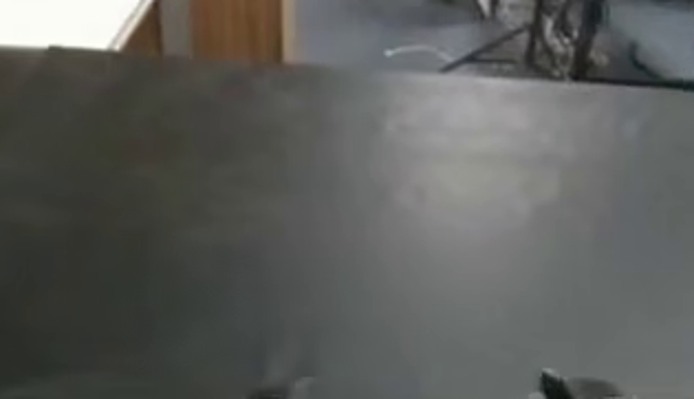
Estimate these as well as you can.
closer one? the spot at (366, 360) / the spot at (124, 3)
The spot at (366, 360)
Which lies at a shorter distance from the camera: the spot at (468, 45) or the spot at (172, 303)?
The spot at (172, 303)
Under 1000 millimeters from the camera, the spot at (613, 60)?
No
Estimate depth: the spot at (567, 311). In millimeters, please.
Approx. 327 millimeters
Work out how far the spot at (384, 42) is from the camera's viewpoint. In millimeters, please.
Approx. 2816 millimeters
